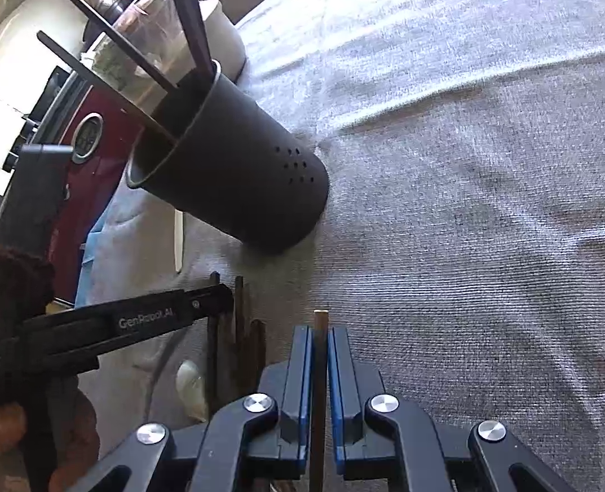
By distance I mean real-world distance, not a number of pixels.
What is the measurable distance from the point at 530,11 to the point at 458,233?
0.18 m

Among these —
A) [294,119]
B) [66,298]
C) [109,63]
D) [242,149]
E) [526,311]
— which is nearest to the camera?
[526,311]

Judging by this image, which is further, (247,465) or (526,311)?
(526,311)

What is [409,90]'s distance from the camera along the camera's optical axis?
20.7 centimetres

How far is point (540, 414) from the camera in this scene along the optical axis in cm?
10.2

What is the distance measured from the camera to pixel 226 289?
228 mm

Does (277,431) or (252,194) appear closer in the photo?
(277,431)

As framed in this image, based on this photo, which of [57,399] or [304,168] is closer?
[57,399]

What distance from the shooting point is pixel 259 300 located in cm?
21.9

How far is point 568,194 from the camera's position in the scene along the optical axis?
0.12m

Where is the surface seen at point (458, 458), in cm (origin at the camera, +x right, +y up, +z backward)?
(3.5, -4.8, -6.2)

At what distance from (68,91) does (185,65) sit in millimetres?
400

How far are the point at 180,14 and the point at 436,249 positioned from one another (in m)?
0.17

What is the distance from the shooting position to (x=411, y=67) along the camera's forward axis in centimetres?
21.3

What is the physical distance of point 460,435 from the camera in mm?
69

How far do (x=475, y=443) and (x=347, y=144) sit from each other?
19.5 centimetres

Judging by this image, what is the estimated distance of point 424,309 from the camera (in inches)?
6.00

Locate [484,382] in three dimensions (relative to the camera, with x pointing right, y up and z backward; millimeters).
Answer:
(76, -58, -123)

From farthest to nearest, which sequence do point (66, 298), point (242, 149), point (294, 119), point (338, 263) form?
point (66, 298) → point (294, 119) → point (338, 263) → point (242, 149)

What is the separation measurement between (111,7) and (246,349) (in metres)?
1.46

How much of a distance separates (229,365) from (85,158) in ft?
1.74

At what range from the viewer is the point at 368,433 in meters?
0.07

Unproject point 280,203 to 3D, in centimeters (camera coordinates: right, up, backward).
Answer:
(-1.2, 2.4, -19.2)
